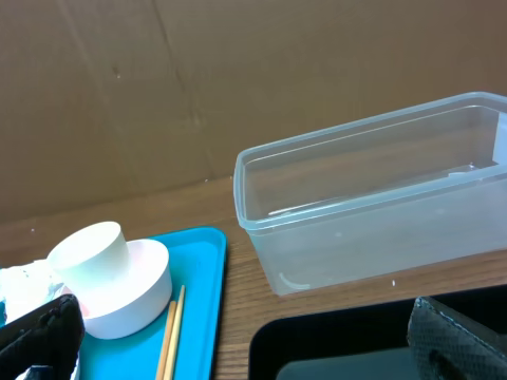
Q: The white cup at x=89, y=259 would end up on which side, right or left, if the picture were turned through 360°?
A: left
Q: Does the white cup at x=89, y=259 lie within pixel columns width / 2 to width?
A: no
